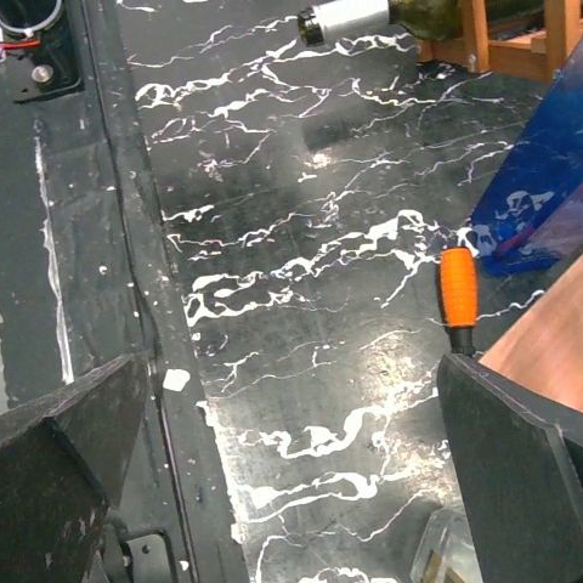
Input: Is nudging the orange-handled screwdriver at [457, 258] to the left in the camera frame the way to close the gap between it and the gripper?
Output: yes
Input: From the camera's view, which side of the bottle at [317, 30] should you push, right or left, to slide it toward the orange-handled screwdriver at [457, 258]?
Output: left
